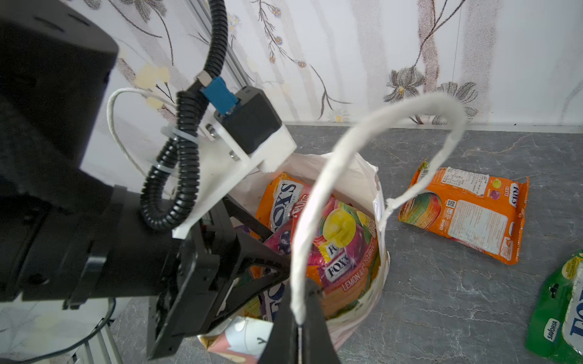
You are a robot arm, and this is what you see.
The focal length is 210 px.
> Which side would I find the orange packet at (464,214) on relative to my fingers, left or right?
Looks like right.
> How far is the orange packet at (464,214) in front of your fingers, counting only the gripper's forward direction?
The orange packet at (464,214): 194mm.
